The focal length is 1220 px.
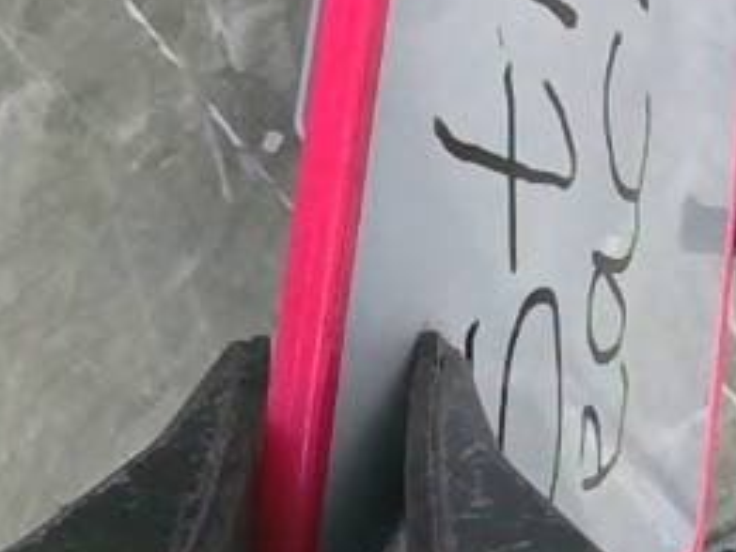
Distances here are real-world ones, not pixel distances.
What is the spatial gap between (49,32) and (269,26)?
0.07 metres

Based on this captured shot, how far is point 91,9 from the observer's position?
36.1 cm

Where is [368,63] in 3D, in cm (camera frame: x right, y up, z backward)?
(0.0, 2.1, -12.2)

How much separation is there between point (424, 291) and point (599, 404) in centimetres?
10.1

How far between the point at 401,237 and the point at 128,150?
0.794ft

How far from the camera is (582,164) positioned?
207 millimetres

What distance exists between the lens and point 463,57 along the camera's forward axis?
0.15 meters

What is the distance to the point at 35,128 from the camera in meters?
0.35

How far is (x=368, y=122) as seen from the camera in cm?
12.4

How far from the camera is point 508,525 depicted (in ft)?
0.30

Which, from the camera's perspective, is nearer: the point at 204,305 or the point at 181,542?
the point at 181,542

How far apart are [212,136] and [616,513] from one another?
18.0cm

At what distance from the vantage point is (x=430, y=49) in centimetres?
13.9

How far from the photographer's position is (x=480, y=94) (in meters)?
0.15

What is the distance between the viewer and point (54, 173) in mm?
357

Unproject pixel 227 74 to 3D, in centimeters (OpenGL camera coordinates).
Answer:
(-4.3, 6.2, -37.3)

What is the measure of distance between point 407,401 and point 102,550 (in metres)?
0.06

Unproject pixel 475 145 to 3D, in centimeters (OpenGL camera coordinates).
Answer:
(1.4, 1.7, -15.5)
